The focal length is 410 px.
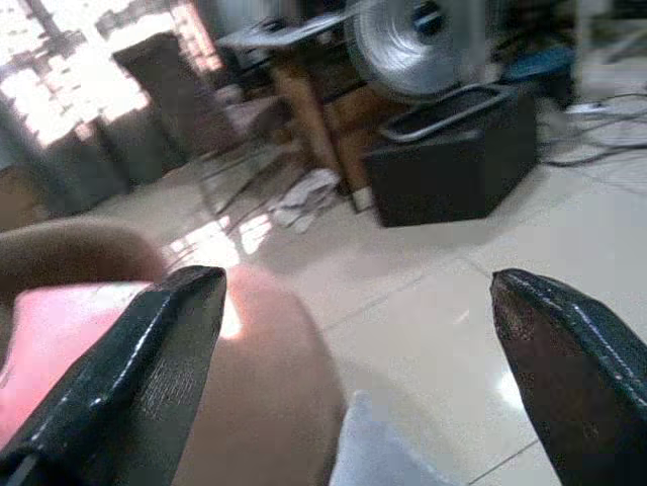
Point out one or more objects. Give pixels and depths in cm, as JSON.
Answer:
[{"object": "grey pillow", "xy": [379, 457], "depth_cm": 52.0}, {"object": "brown chair", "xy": [274, 394], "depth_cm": 58.3}]

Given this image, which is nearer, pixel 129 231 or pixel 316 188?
pixel 129 231

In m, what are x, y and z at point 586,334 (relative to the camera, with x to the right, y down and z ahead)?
(0.044, 0.016, 0.069)

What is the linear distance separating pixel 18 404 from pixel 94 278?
0.35 meters

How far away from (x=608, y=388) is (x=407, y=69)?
1.23m

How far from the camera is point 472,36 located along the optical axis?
45.34 inches

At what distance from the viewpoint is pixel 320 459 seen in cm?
52.3

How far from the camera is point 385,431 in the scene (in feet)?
1.82

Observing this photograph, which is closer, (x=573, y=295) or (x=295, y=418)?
(x=573, y=295)

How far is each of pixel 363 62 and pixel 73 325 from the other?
37.67 inches

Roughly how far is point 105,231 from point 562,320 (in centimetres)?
98.9

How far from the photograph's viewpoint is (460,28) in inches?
45.31

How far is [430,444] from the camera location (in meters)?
0.82

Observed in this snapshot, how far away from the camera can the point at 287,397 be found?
580 millimetres

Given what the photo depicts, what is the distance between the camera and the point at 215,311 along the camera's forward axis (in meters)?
0.10

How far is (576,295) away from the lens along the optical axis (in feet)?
0.27

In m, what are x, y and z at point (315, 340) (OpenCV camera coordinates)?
(-0.020, 0.169, 0.707)

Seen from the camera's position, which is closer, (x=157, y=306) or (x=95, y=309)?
(x=157, y=306)
